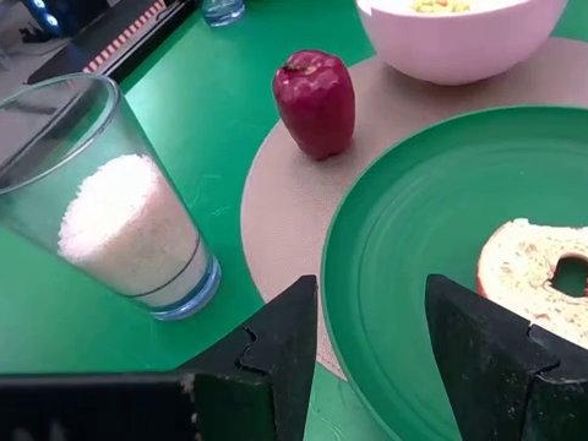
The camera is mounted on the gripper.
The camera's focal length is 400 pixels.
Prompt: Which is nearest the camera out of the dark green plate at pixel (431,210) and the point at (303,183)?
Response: the dark green plate at pixel (431,210)

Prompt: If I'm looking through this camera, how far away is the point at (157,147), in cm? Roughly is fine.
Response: 43 cm

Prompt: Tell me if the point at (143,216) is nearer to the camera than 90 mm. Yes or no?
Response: no

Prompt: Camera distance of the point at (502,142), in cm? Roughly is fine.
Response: 27 cm

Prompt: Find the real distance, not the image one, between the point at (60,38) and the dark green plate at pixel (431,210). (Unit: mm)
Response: 3643 mm

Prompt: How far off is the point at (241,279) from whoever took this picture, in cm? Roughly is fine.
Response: 29 cm

